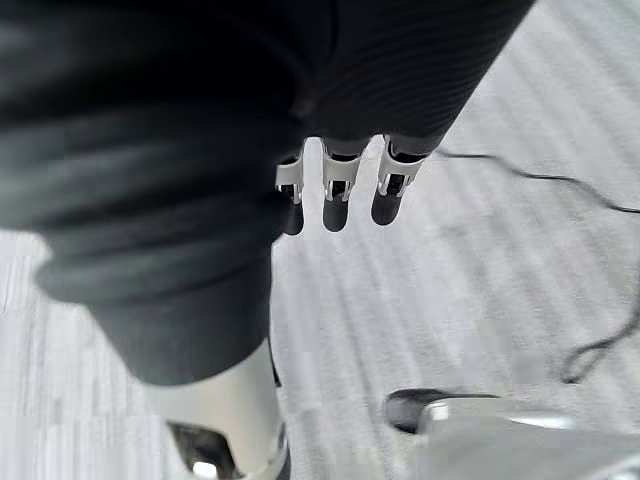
| nearest pick (the surface at (488,356), the surface at (202,154)) | the surface at (202,154) |
| distance from camera to the surface at (599,313) | 18.1 inches |
| the surface at (516,290) rearward offset from the surface at (397,183) | 13.9 inches |
| distance from camera to the surface at (194,443) | 2.9 inches |
| range to the surface at (440,243) | 21.9 inches |
| true distance the surface at (202,154) to the surface at (516,290) | 23.0 inches |
| the surface at (440,243) / the surface at (599,313) distance | 9.9 inches |
